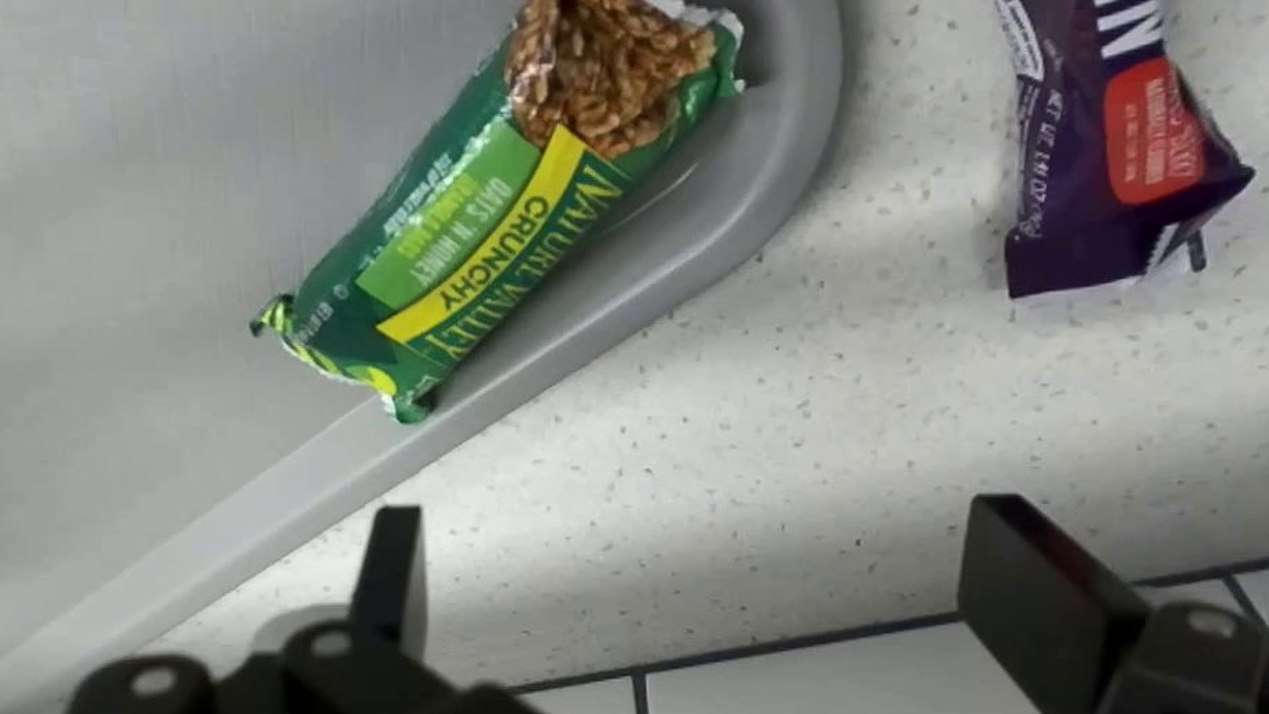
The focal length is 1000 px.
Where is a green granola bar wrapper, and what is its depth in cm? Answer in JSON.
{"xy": [603, 76], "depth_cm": 20.0}
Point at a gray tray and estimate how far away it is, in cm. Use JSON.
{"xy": [311, 456], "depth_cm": 29.6}
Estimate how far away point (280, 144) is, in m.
0.233
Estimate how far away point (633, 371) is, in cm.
27.9
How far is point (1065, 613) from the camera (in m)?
0.128
